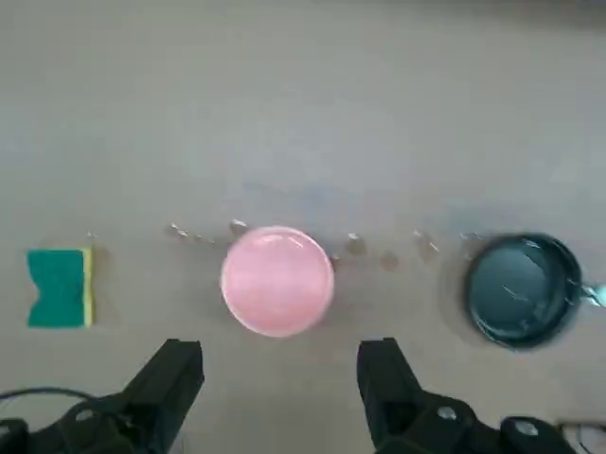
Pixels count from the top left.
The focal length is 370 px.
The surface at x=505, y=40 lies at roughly 19.2 in from the camera.
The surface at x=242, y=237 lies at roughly 17.6 in from the camera.
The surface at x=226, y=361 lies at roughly 20.0 in from the camera.
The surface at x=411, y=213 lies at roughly 19.8 in from the camera.
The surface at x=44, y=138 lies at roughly 18.5 in from the camera.
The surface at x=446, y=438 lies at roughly 3.3 in from the camera.
